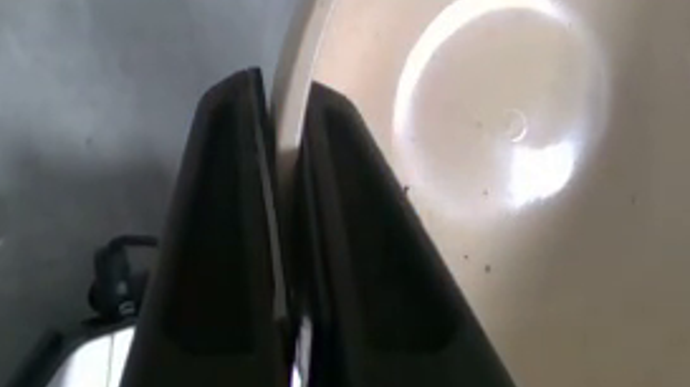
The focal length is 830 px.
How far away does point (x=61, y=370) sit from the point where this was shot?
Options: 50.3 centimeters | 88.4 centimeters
50.3 centimeters
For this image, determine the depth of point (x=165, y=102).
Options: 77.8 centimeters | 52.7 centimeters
77.8 centimeters
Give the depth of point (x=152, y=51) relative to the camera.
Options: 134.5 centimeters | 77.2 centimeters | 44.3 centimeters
77.2 centimeters
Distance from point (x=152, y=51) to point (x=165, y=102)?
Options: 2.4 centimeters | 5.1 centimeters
5.1 centimeters
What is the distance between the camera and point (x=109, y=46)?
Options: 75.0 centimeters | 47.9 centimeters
75.0 centimeters
